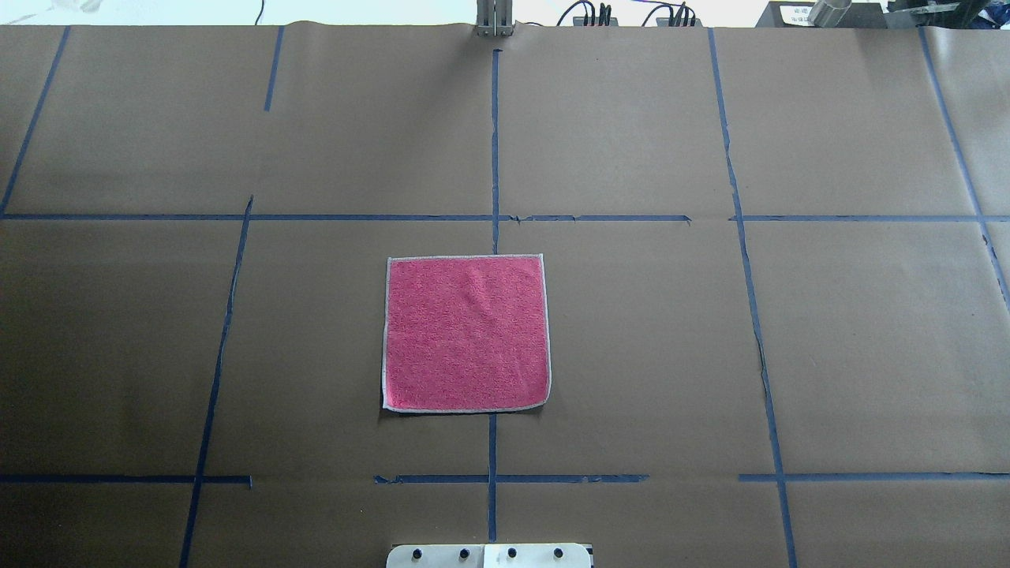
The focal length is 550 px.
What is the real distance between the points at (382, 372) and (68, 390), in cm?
44.7
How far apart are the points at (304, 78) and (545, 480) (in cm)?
79.1
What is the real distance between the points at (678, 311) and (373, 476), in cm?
50.7
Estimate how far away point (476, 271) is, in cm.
85.8
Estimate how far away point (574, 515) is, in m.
0.740
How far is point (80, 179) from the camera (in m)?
0.911
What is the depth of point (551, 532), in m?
0.733
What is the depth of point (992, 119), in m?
0.975
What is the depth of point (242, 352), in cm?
81.8
